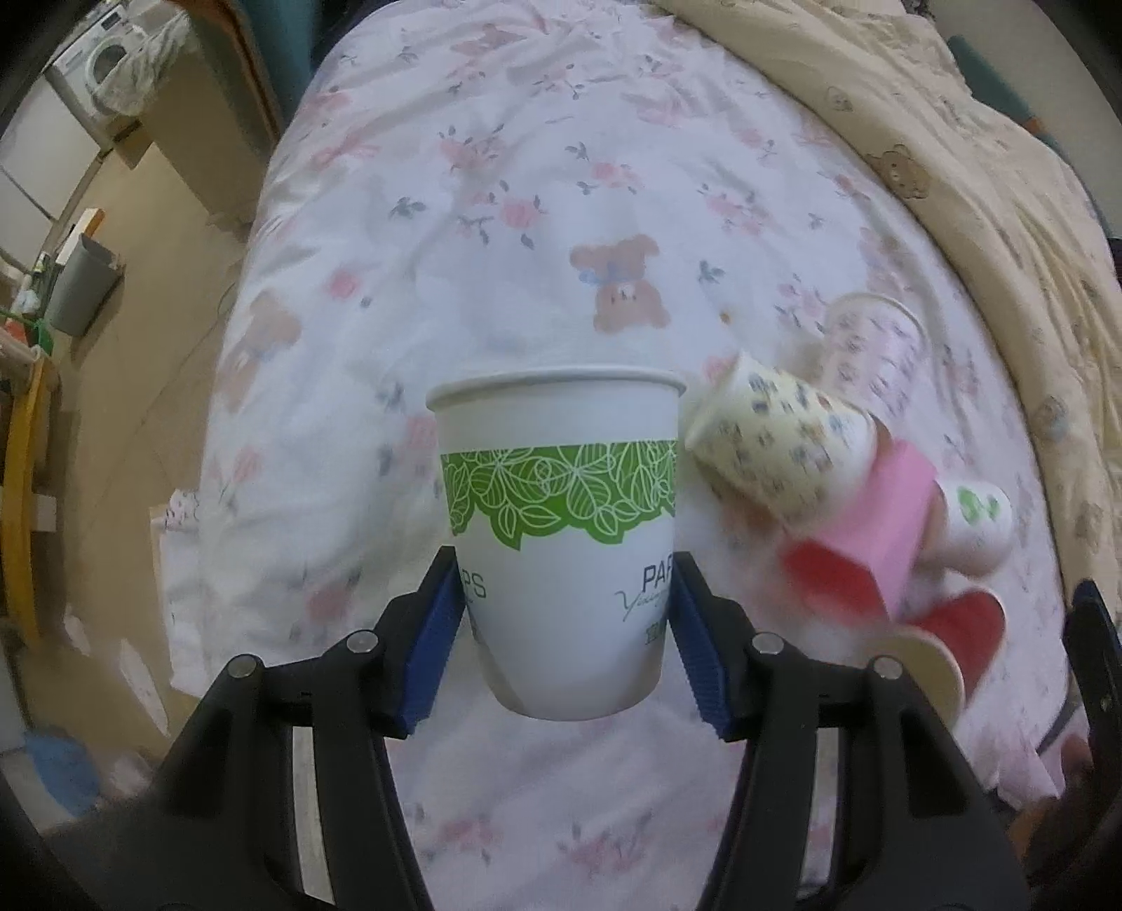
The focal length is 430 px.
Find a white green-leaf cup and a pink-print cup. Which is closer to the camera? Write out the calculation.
White green-leaf cup: pixel (559, 460), depth ~ 8.5 cm
Pink-print cup: pixel (874, 349), depth ~ 17.5 cm
Compare the depths: 8.5 < 17.5
Closer: white green-leaf cup
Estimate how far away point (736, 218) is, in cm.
25.1
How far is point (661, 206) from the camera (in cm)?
24.0
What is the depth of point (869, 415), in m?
0.166
